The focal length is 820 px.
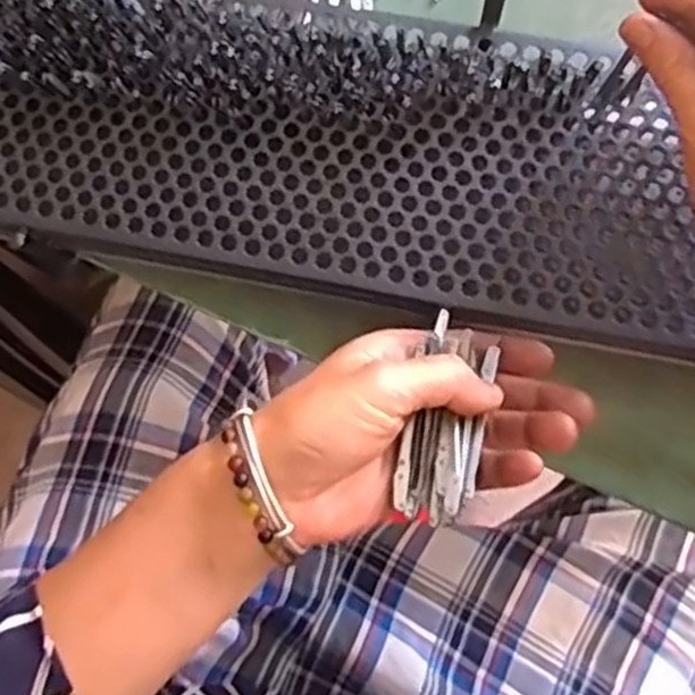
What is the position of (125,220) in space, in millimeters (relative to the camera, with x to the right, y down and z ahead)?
(-109, -64, 400)

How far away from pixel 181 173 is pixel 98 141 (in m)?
0.05

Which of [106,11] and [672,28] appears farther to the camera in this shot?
[106,11]

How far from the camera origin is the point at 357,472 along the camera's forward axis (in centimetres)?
34.2

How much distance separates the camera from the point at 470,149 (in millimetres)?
390

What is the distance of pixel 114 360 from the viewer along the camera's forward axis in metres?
0.54

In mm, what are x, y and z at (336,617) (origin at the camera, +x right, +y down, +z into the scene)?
(-5, 141, 473)

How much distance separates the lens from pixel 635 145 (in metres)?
0.38

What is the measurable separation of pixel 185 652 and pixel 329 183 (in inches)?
8.28

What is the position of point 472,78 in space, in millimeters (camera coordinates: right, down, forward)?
(62, -133, 387)

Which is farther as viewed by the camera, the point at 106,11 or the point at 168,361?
the point at 168,361

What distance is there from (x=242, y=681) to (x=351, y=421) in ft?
0.77

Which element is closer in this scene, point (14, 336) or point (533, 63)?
point (533, 63)

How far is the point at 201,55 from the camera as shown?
391mm

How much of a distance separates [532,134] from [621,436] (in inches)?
6.96

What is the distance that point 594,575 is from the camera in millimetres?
510

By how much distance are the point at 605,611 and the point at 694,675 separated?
61 millimetres

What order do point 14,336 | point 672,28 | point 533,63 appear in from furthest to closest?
point 14,336 > point 533,63 > point 672,28

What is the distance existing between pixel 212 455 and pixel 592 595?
0.28m

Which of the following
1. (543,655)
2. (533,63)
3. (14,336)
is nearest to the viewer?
(533,63)

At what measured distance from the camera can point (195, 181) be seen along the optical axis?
15.67 inches

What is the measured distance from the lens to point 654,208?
0.38 metres

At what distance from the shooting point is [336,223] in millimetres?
392
